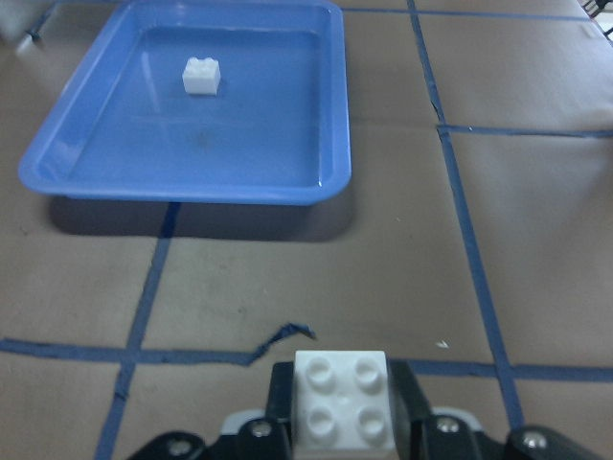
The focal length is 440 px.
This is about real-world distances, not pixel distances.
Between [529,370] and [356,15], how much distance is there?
1.607 ft

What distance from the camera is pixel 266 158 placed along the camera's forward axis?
406mm

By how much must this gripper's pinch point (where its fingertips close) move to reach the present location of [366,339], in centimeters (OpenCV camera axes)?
(2.5, 1.5, 13.5)

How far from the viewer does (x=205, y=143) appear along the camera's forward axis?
0.42 m

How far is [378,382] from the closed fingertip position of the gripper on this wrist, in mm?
21

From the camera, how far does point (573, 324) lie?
304 millimetres

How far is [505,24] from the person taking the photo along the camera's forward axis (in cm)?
58.2

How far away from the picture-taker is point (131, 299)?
1.021 feet

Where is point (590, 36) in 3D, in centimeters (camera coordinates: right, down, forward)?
(35.7, -24.4, 56.4)

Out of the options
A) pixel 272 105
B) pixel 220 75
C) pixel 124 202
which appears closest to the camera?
pixel 124 202

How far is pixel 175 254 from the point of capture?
336 millimetres

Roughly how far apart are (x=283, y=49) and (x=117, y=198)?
294 mm

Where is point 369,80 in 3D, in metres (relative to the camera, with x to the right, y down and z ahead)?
(0.063, -0.162, 0.493)

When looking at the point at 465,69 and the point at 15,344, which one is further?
the point at 465,69

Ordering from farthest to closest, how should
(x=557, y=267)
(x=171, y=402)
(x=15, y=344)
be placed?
(x=557, y=267)
(x=15, y=344)
(x=171, y=402)

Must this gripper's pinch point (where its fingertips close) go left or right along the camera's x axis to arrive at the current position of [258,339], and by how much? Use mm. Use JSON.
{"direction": "left", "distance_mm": 47}

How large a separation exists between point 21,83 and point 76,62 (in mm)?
63

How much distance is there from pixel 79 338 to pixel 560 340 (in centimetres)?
32.1

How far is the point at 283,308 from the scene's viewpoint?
1.013ft

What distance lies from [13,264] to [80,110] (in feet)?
0.54

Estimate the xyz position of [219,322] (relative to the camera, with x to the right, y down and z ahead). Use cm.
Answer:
(-6.3, 6.5, 30.1)

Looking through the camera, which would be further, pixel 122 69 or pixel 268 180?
pixel 122 69

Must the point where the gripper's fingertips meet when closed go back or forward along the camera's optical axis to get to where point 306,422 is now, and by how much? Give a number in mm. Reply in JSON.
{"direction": "back", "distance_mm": 24}

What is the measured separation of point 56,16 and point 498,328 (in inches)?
25.04

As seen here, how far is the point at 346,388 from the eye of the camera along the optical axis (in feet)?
0.47

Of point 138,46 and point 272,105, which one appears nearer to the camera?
point 272,105

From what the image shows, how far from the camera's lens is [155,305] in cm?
30.9
